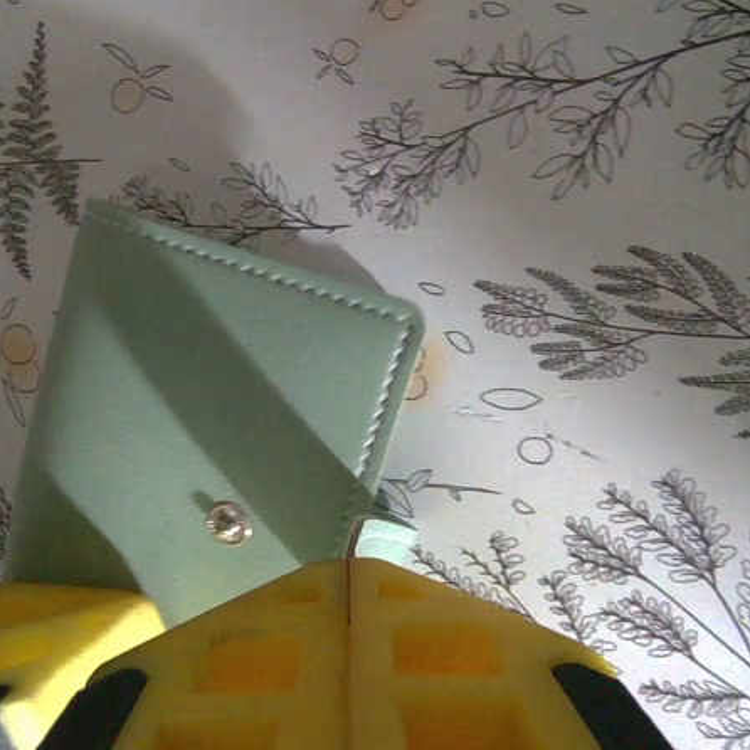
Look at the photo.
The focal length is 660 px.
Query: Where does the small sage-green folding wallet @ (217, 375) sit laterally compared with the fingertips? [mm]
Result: 25 mm to the left.
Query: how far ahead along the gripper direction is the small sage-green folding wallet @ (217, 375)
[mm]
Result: About 44 mm.
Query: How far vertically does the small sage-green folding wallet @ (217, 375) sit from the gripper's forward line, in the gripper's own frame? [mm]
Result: 12 mm up.
